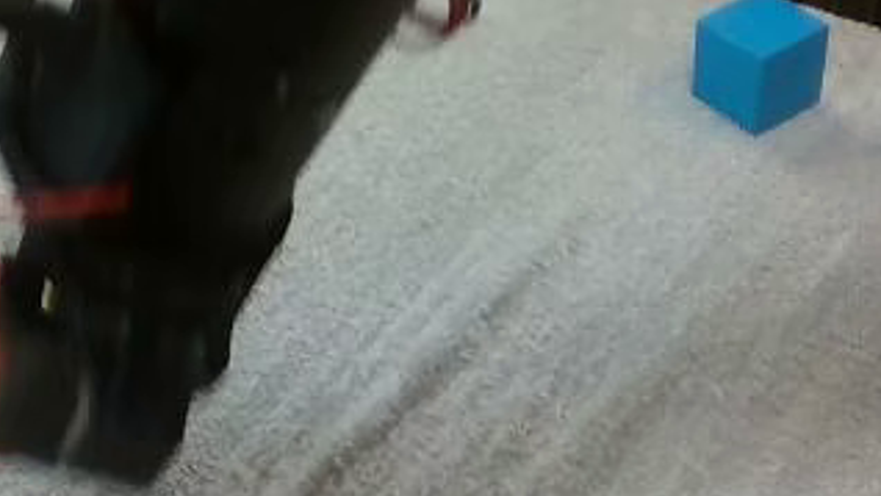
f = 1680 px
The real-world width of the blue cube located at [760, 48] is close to 64 mm.
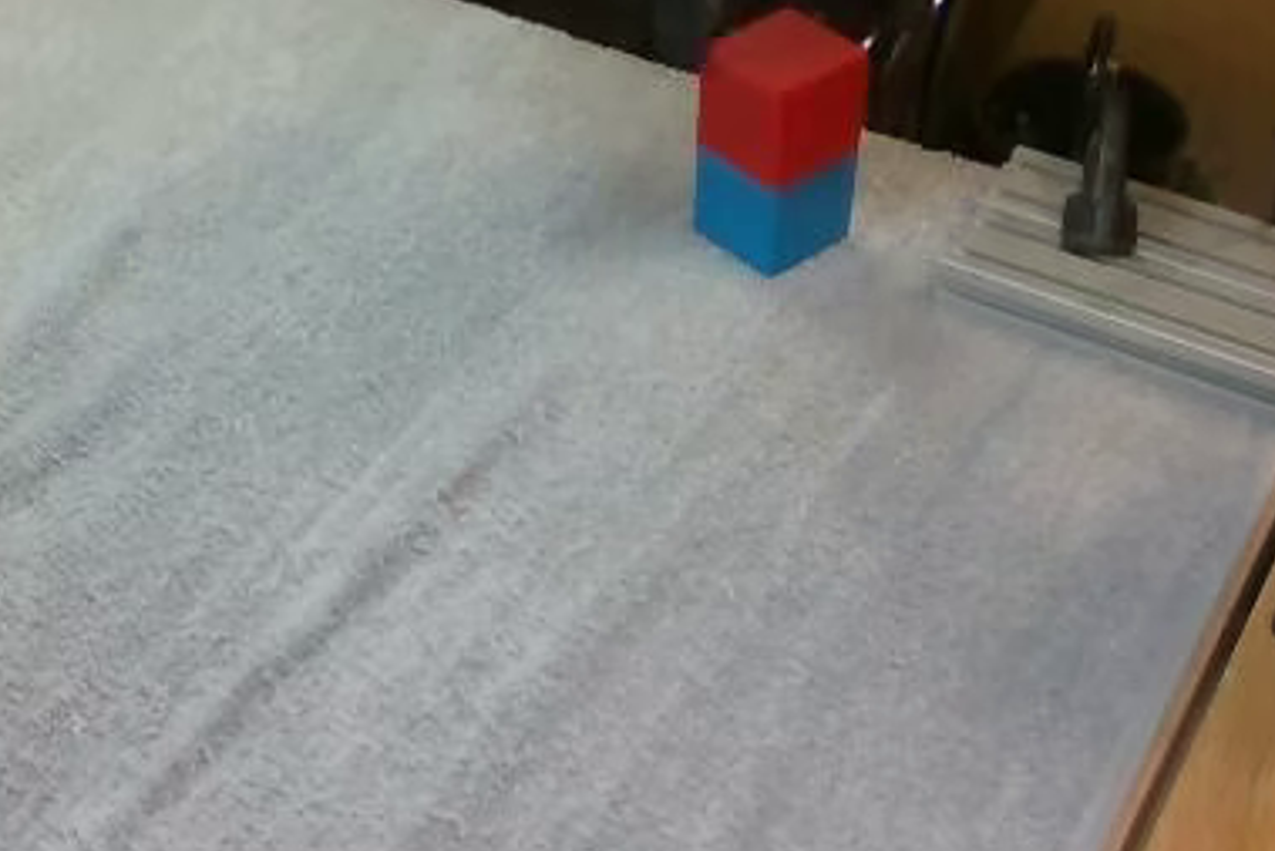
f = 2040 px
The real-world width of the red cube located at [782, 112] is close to 56 mm.
